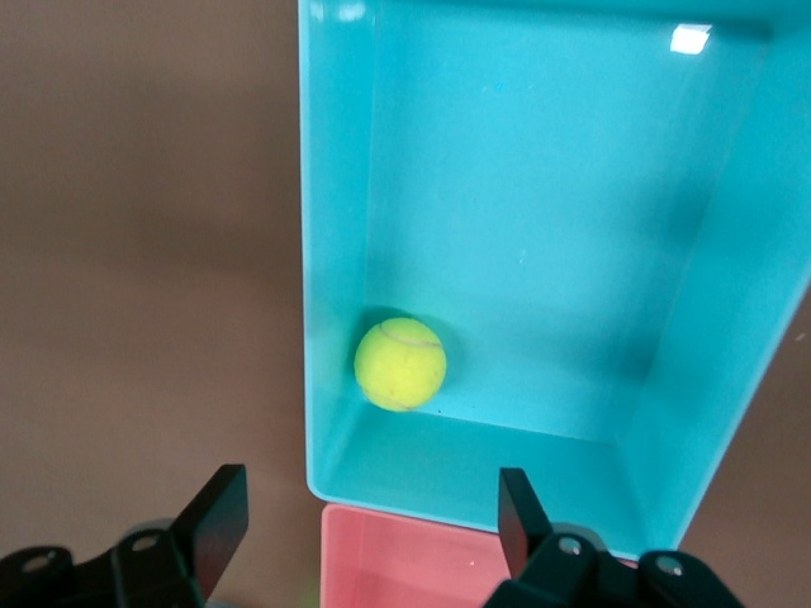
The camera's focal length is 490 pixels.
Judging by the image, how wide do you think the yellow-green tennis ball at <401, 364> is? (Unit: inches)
2.4 in.
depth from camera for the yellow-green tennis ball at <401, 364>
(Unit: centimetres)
32.2 cm.
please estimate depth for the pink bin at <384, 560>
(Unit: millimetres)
499 mm.
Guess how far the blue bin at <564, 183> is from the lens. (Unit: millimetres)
307 mm.
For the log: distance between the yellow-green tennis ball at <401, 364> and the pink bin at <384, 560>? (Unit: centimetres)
28.5 cm.
